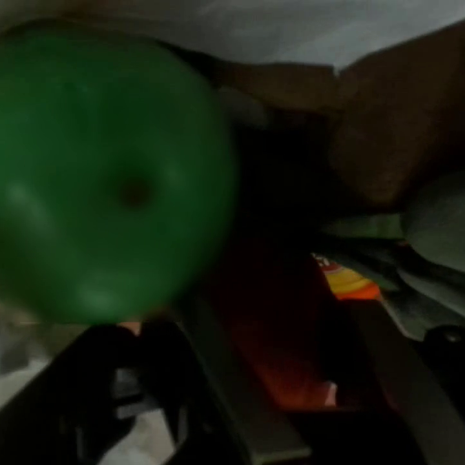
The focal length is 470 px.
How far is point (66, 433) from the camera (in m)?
0.09
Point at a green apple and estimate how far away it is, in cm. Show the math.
Location: (82, 174)
Endpoints: (54, 322), (106, 34)
Apparent size = √((106 - 54)² + (322 - 34)²) = 293 px
Physical size ≈ 6.9 cm
Distance = focal length × physical size / apparent size = 470 × 6.9 / 293 = 11.1 cm
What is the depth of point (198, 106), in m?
0.11
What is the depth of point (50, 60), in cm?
10.3
